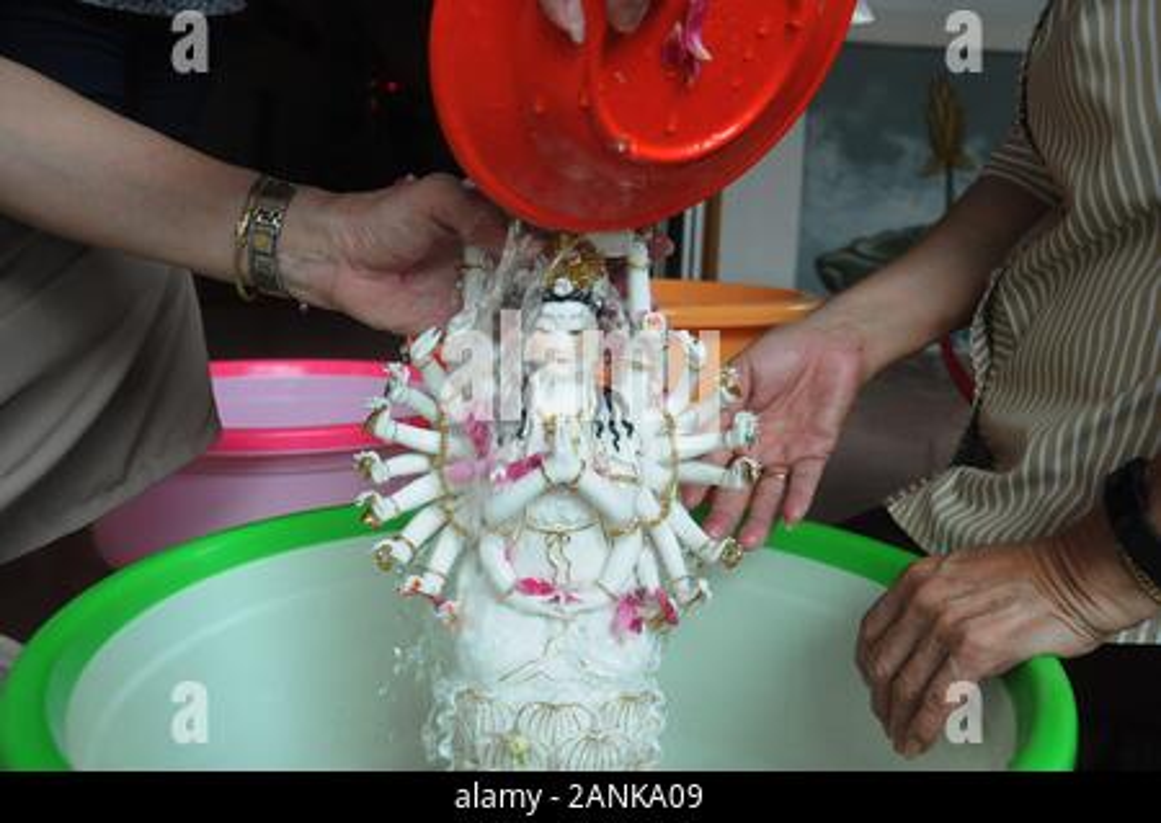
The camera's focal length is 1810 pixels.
The span of the bracelet near [261, 238] along its longest direction is 0.3 ft.
The true width of the white ceramic statue near [555, 504] is 1.0 ft.
The distance between the lens and the orange plastic tub is 5.5 ft.
